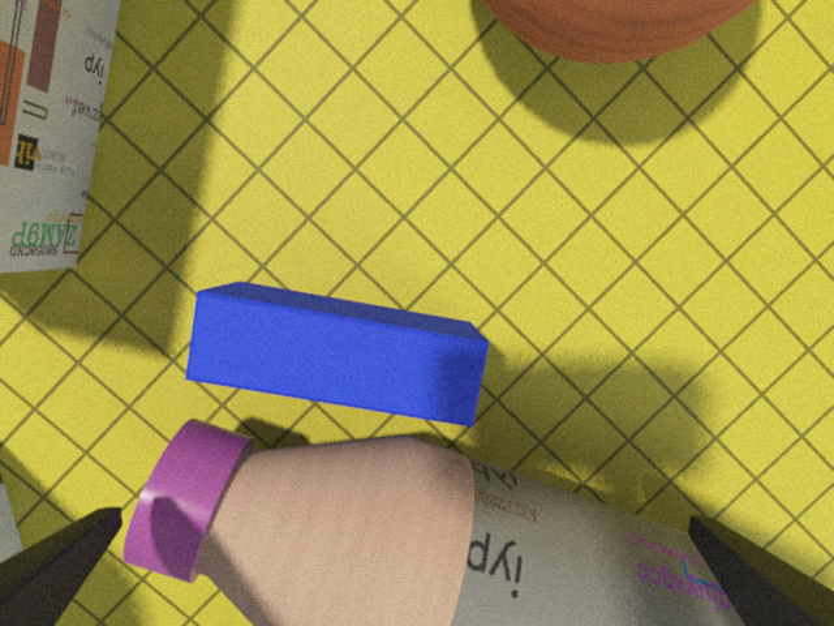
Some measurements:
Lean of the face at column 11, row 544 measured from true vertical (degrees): 0
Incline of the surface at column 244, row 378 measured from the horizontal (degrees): 1
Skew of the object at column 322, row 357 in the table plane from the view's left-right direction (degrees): 10
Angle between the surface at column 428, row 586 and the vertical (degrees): 65
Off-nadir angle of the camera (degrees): 7
